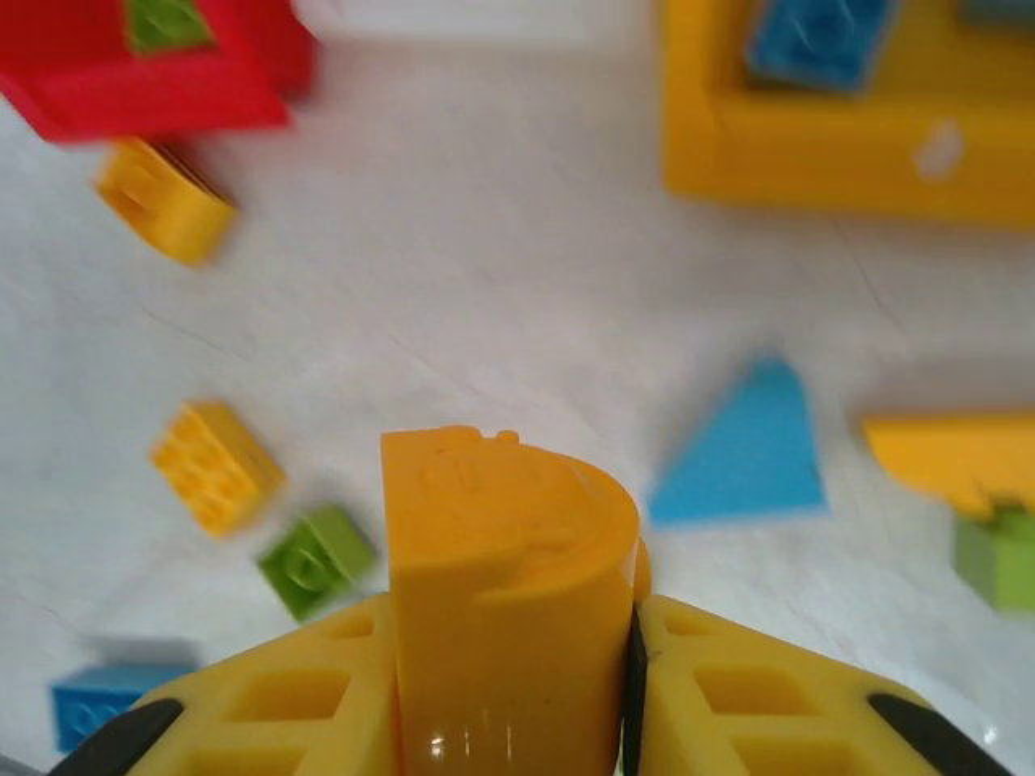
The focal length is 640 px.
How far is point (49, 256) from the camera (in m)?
0.302
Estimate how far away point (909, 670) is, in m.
0.189
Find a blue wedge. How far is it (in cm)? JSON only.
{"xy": [744, 453], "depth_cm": 17.3}
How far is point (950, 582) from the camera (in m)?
0.185
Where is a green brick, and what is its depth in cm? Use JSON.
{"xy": [995, 558], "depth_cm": 15.6}
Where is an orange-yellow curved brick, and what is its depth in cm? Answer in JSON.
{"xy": [506, 582], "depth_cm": 6.4}
